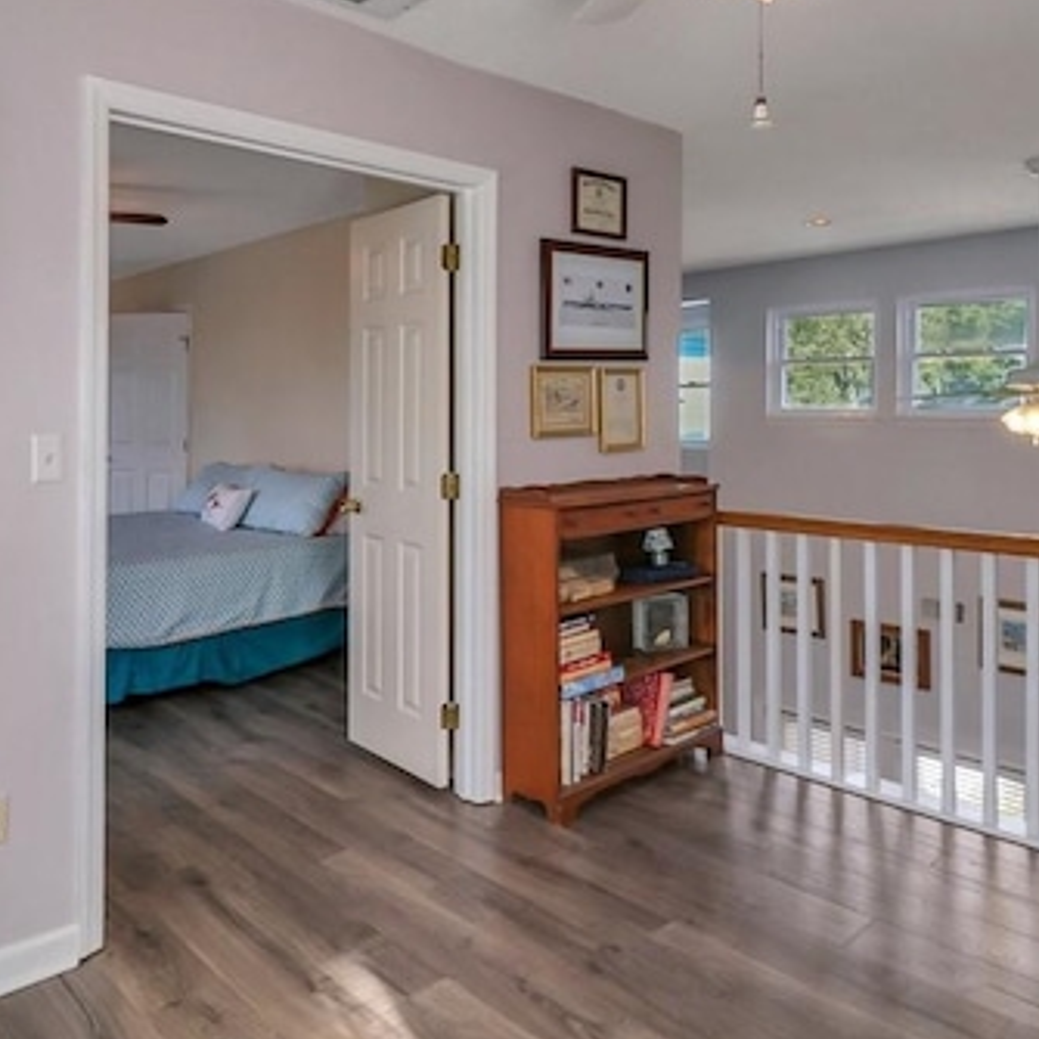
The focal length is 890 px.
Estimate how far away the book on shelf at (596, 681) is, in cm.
285.7
